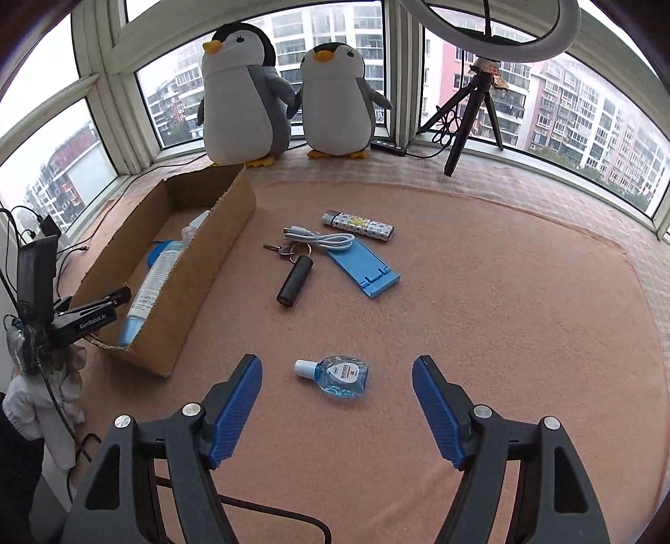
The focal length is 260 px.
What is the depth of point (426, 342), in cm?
20.5
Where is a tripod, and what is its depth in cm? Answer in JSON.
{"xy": [478, 89], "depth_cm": 27.4}
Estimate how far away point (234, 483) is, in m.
0.144
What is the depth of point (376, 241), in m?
0.277
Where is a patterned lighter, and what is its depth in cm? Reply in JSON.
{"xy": [338, 219], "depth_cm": 28.6}
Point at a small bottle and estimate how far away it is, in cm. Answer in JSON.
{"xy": [340, 376], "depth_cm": 17.7}
